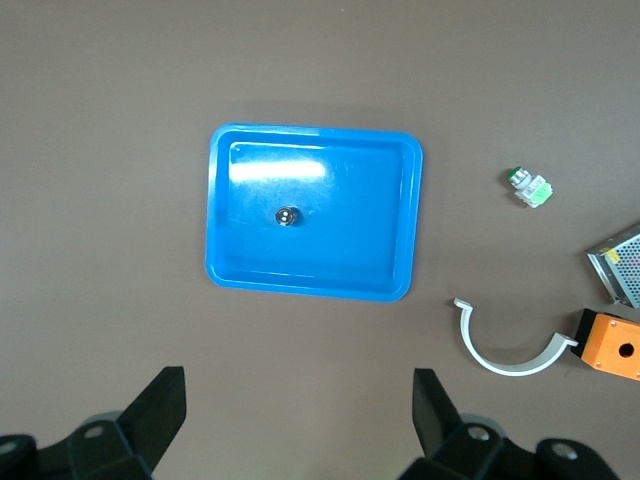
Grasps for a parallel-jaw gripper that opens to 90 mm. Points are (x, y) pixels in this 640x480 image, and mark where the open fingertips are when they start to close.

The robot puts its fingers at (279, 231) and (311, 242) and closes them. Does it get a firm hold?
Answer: No

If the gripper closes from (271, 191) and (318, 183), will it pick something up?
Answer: No

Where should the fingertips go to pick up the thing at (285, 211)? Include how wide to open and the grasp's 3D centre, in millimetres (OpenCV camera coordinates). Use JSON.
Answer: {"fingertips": [[284, 201], [291, 230]], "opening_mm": 48, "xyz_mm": [-56, -45, 622]}

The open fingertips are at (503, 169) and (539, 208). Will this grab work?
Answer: Yes

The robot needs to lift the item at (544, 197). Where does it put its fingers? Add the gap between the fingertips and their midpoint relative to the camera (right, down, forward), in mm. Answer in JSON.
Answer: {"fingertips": [[509, 200], [538, 172]], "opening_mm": 60, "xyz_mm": [309, -89, 593]}

